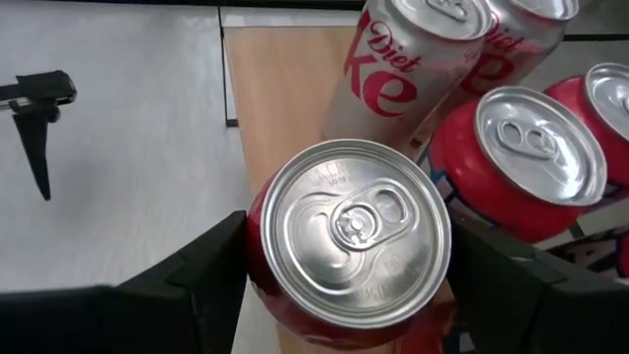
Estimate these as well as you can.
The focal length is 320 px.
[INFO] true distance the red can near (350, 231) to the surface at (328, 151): 2.5 centimeters
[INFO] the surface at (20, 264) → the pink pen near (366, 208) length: pink pen not visible
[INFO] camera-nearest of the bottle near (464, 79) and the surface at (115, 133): not in this picture
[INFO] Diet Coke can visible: Y
